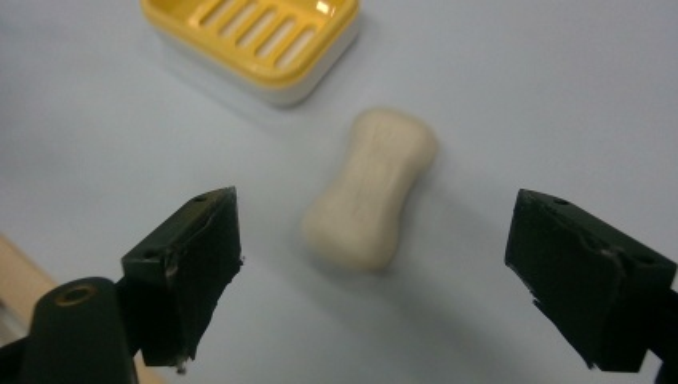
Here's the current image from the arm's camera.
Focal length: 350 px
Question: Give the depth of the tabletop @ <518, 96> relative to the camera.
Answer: It's 9.0 in away.

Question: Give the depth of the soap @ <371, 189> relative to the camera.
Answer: It's 6.9 in away.

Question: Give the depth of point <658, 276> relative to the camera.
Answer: It's 2.4 in away.

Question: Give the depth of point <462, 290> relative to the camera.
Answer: It's 7.4 in away.

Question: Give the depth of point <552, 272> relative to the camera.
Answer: It's 3.1 in away.

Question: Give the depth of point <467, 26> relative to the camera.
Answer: It's 9.8 in away.

